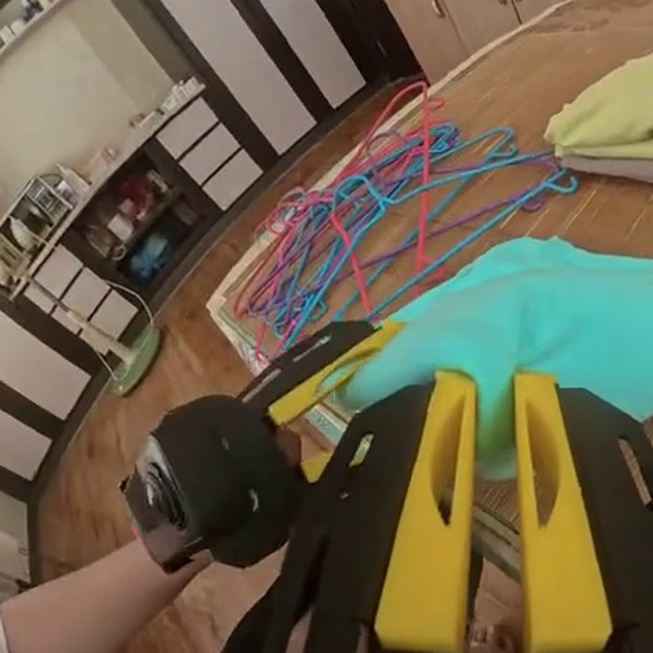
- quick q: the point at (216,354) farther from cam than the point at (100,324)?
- No
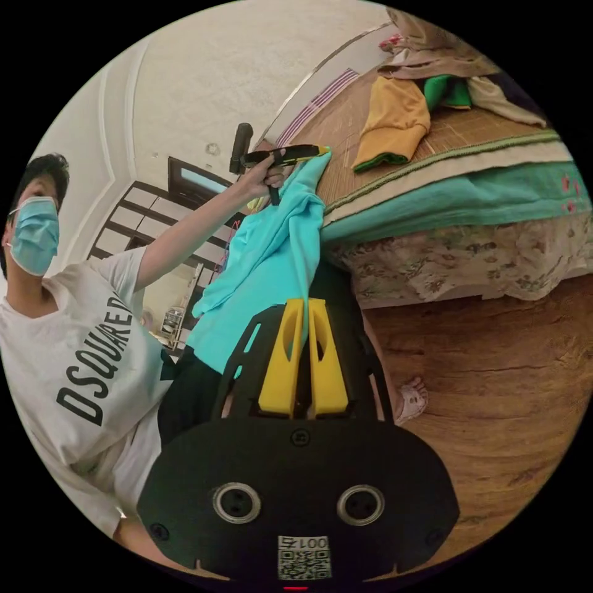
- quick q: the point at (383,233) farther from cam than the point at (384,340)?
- No
